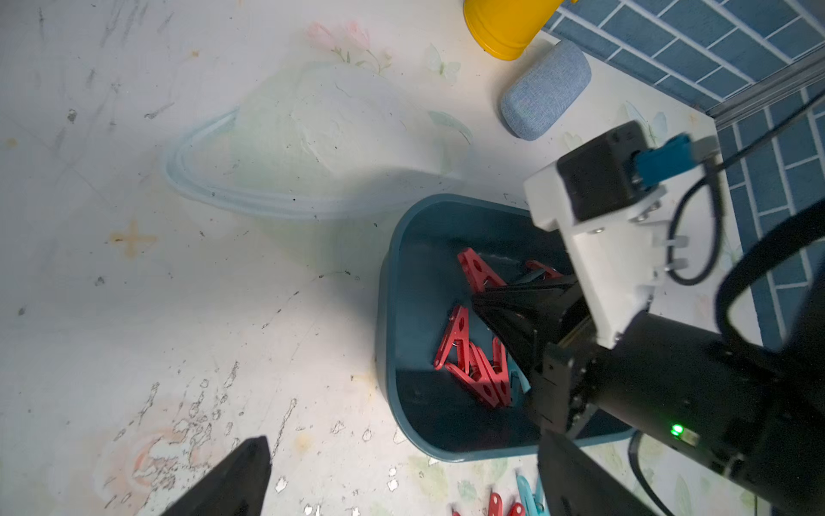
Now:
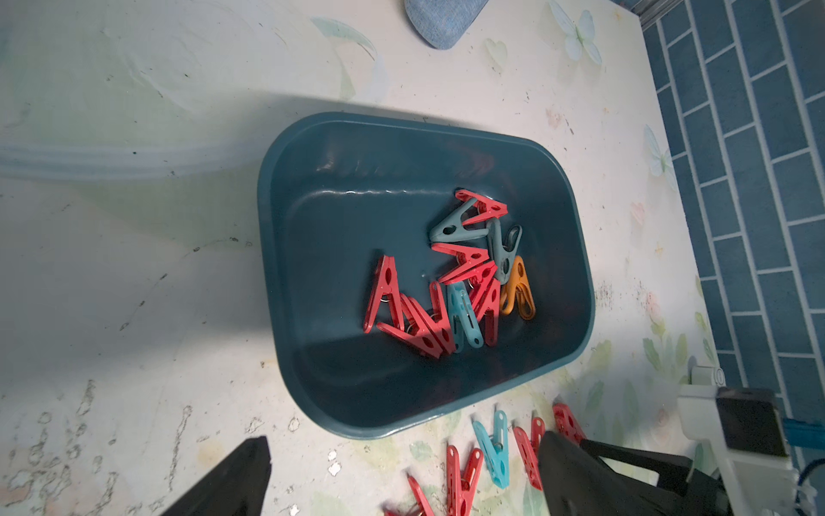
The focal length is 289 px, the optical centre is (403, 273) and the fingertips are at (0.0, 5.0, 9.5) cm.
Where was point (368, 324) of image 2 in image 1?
[439, 362]
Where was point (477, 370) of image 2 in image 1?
[526, 426]
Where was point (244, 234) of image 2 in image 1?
[355, 270]
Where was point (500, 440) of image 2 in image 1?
[541, 502]
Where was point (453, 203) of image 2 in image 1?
[523, 271]
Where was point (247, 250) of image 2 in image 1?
[355, 283]
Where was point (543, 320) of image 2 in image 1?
[595, 399]
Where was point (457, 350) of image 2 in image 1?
[511, 403]
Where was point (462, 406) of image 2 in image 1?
[508, 455]
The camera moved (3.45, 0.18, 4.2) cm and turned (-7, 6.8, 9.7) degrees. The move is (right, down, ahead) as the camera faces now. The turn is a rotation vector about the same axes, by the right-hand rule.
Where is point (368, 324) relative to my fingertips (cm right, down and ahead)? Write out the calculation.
Match in image 1: (439, 362)
Lens distortion: small
Without the rotation = (439, 362) rotated by (7, -6.8, -9.7) degrees = (415, 320)
Disparity in x = 415 - 368 = 47 px
Pixels from centre = 415 - 403 = 12 px
Depth = (focal length · move right - pixels from centre · move ahead) / disparity = (289 · 3.45 - 12 · 4.2) / 47 = (997.05 - 50.4) / 47 = 946.65 / 47 = 20.1 cm
Right of the camera ≈ -2.5 cm
Down from the camera ≈ 3.3 cm
Offset = (right, down, depth) - fingertips = (-2.5, 3.3, 20.1) - (0.0, 5.0, 9.5) = (-2.5, -1.7, 10.6) cm
Between the fingers? no
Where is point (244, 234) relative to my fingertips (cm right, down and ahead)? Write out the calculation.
Match in image 1: (355, 270)
Lens distortion: small
Without the rotation = (355, 270) rotated by (7, -6.8, -9.7) degrees = (316, 245)
Disparity in x = 316 - 244 = 72 px
Pixels from centre = 316 - 403 = -87 px
Depth = (focal length · move right - pixels from centre · move ahead) / disparity = (289 · 3.45 - (-87) · 4.2) / 72 = (997.05 - (-365.4)) / 72 = 1362.45 / 72 = 18.9 cm
Right of the camera ≈ -10.4 cm
Down from the camera ≈ -2.4 cm
Offset = (right, down, depth) - fingertips = (-10.4, -2.4, 18.9) - (0.0, 5.0, 9.5) = (-10.4, -7.4, 9.4) cm
Between the fingers? no
